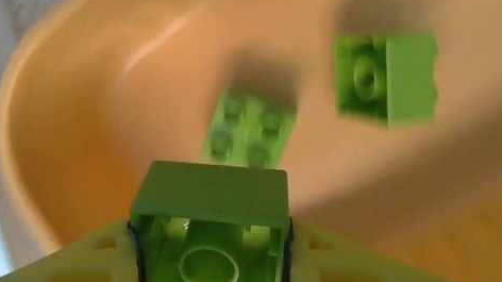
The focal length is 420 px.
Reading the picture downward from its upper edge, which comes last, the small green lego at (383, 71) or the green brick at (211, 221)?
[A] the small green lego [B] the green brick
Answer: [B]
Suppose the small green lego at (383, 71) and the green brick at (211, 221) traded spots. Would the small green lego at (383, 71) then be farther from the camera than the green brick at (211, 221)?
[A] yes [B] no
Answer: [B]
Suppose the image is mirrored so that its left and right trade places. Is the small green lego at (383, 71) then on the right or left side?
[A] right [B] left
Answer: [B]
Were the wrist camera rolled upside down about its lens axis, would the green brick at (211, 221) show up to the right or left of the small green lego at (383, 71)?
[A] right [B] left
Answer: [A]
